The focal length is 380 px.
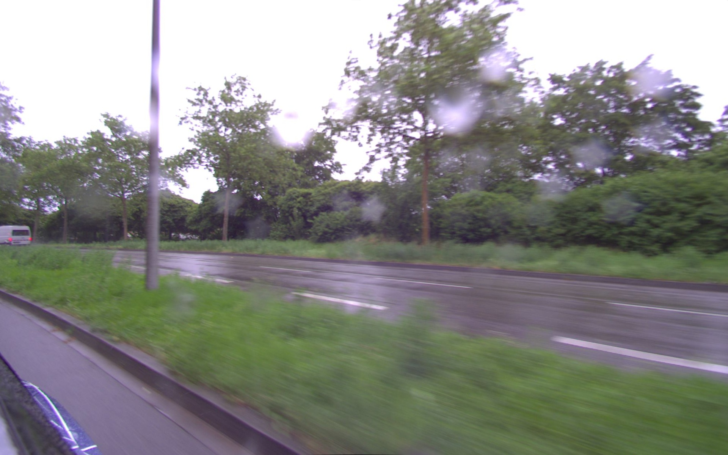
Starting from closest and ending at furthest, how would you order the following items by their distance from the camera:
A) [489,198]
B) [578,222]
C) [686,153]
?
[578,222], [489,198], [686,153]

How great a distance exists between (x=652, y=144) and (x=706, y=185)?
15023 millimetres

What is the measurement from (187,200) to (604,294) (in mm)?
50283

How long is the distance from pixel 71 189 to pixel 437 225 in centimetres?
4041

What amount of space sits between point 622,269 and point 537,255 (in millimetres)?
2587

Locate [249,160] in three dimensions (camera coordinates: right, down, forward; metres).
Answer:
(-6.61, -3.91, 23.00)

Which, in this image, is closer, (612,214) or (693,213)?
(693,213)

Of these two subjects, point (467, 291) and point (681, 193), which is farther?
point (681, 193)

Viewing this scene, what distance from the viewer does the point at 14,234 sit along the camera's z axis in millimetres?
40739

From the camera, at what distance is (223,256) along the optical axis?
76.0ft

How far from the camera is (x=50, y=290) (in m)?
7.76

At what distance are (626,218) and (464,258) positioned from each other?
9129 millimetres

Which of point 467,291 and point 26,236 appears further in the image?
point 26,236

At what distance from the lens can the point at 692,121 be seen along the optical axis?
22445 millimetres

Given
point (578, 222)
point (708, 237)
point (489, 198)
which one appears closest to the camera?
point (708, 237)

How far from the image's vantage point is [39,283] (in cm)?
882

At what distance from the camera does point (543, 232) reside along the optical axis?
18.9 meters

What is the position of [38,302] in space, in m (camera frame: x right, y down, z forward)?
(-6.10, 1.41, 7.21)

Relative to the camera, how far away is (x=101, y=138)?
112 feet

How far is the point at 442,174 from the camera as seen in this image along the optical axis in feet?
94.4

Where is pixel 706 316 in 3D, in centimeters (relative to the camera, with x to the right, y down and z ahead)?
(818, 205, 888)

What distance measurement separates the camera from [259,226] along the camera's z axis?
45.6 metres

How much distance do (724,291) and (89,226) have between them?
6545 centimetres
